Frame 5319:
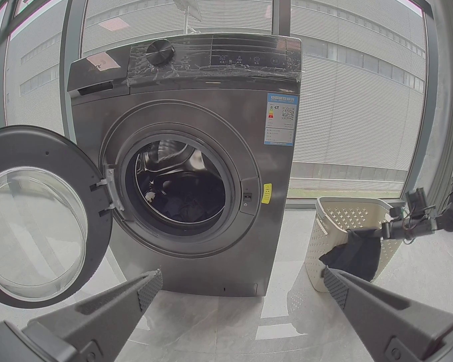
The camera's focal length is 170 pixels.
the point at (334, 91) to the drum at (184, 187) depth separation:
32.4 cm.
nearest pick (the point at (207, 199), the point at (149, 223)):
The point at (149, 223).
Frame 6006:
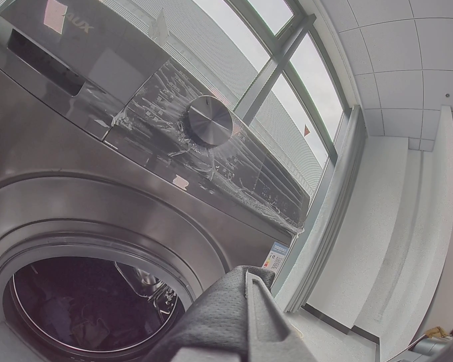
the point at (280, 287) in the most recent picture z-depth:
163.9 cm.
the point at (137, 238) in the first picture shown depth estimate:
51.7 cm.
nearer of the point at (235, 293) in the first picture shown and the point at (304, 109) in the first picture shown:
The point at (235, 293) in the first picture shown.
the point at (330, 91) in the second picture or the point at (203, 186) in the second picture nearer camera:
The point at (203, 186) in the second picture.
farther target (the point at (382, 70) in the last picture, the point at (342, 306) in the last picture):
The point at (342, 306) in the last picture.
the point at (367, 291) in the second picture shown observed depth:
143.6 cm.
